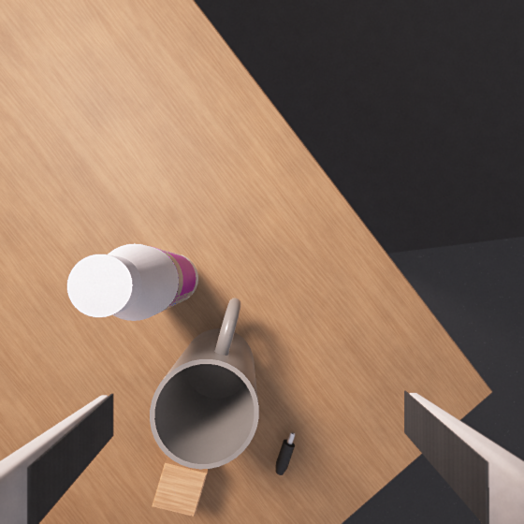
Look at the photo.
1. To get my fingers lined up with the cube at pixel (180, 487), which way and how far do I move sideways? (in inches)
2.6 inches to the left
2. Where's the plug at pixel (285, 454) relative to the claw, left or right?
Right
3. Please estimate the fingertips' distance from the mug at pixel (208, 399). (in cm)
About 18.8 centimetres
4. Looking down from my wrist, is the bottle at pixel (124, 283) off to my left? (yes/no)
Yes
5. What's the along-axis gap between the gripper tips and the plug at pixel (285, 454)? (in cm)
About 16.6 centimetres
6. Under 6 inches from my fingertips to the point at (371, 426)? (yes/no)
No
